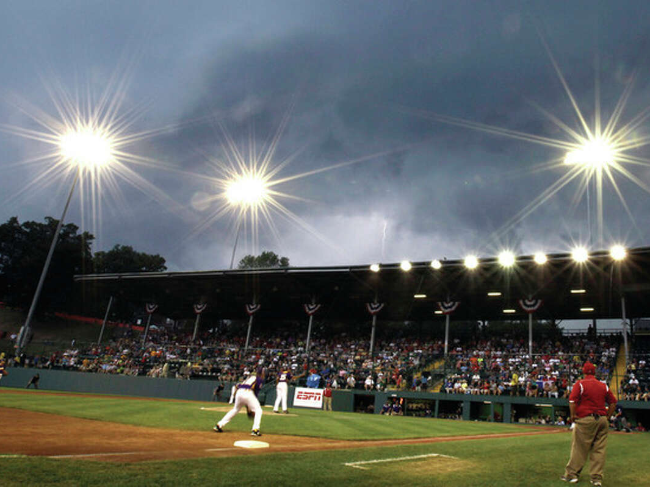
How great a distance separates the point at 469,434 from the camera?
14.5m

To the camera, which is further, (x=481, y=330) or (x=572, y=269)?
(x=481, y=330)

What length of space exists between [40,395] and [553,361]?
29.8 m

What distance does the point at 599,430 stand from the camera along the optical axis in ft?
20.9

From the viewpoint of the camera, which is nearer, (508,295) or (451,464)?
(451,464)

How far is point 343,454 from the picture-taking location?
7.84m

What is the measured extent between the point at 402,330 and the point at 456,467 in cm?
3873

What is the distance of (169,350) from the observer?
4039cm

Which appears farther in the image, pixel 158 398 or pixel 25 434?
pixel 158 398

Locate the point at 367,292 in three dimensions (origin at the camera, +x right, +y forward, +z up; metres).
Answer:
(3.70, 38.28, -4.35)

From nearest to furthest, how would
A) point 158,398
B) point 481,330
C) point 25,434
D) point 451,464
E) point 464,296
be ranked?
point 451,464, point 25,434, point 158,398, point 464,296, point 481,330

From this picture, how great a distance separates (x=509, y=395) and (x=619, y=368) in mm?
8616

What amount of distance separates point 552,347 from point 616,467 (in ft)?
94.5

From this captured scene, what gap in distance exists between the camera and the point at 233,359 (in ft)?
117

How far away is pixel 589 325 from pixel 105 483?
41158 mm

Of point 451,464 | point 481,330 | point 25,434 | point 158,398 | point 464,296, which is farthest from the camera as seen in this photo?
point 481,330

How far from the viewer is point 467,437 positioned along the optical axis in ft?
43.1

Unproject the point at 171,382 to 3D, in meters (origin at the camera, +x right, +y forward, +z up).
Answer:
(-11.15, 31.82, -10.15)

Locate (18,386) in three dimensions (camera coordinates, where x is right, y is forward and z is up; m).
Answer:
(-24.08, 34.33, -11.24)

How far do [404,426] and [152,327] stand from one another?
52871 millimetres

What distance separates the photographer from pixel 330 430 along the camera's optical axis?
12.8m

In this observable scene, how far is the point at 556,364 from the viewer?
26.8m

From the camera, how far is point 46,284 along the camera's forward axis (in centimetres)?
5460
